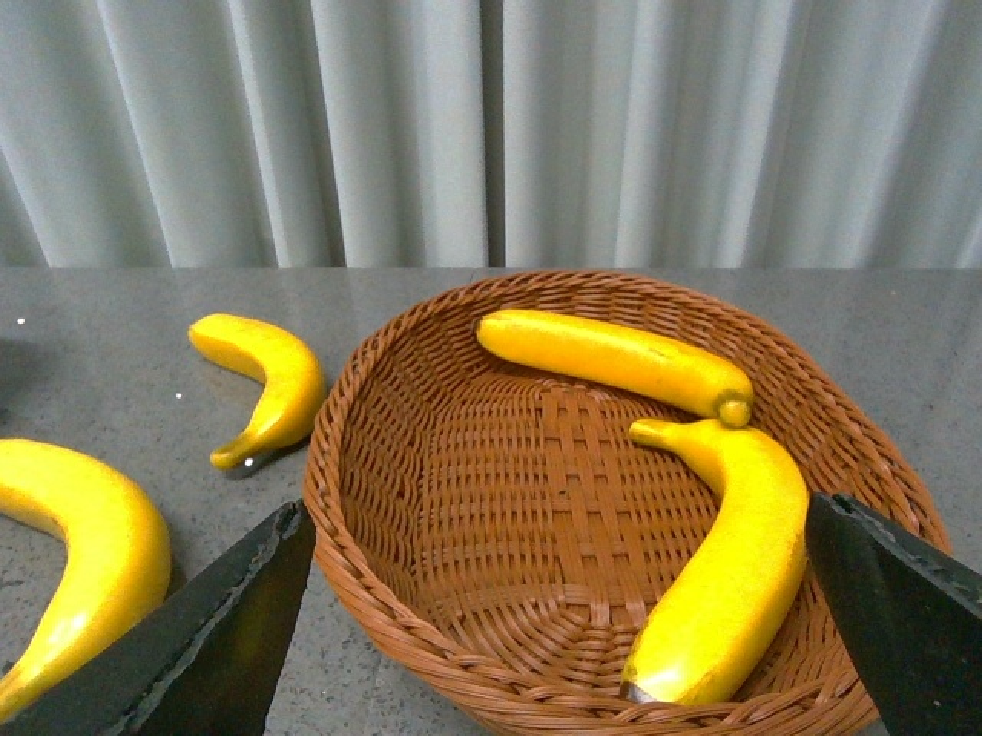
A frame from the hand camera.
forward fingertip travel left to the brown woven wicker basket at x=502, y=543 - 0.136 metres
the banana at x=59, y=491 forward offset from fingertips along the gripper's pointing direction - 0.149 metres
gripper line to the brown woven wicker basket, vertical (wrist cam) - 0.145 metres down
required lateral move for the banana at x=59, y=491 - left
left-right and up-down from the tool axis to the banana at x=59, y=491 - 0.218 metres left, 0.126 metres down
